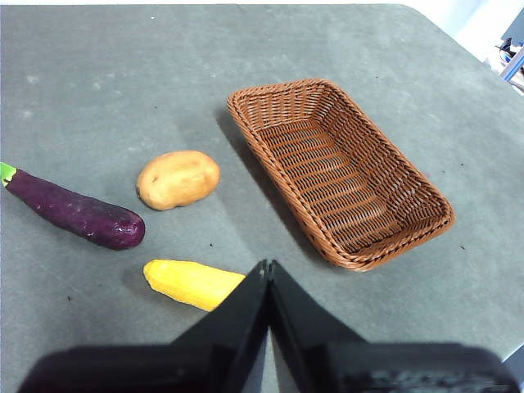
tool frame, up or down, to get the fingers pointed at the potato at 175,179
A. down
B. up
A
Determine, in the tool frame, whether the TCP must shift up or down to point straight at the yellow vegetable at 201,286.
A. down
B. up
A
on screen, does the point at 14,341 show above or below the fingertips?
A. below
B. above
A
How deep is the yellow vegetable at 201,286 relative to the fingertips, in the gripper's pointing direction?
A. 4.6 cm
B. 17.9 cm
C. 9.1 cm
B
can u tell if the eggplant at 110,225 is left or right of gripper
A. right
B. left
B
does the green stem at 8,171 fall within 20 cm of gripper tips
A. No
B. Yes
A
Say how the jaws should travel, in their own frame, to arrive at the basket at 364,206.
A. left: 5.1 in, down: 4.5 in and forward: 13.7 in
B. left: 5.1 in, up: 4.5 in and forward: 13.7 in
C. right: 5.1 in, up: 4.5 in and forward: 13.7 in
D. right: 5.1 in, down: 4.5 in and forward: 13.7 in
D
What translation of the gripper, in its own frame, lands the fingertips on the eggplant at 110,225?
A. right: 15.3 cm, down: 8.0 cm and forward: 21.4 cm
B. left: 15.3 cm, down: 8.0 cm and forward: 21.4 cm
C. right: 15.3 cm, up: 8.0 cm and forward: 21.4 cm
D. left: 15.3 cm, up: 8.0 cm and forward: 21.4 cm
B
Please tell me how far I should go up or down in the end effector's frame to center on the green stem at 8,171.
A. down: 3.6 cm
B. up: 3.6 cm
A
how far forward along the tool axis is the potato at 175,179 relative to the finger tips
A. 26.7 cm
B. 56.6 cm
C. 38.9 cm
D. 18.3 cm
A
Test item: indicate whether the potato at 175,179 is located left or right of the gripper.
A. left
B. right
A
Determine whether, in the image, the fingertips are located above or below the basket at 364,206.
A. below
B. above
A
